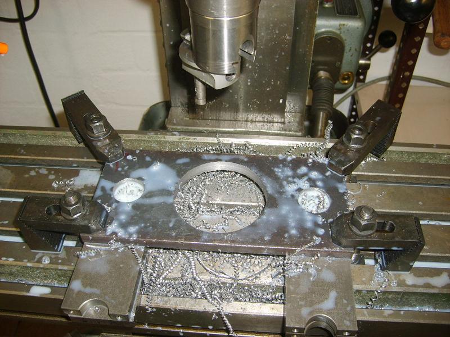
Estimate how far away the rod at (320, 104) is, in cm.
59.1
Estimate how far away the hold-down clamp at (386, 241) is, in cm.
41.5
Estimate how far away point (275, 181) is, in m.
0.442
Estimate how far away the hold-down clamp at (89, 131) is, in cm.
50.1
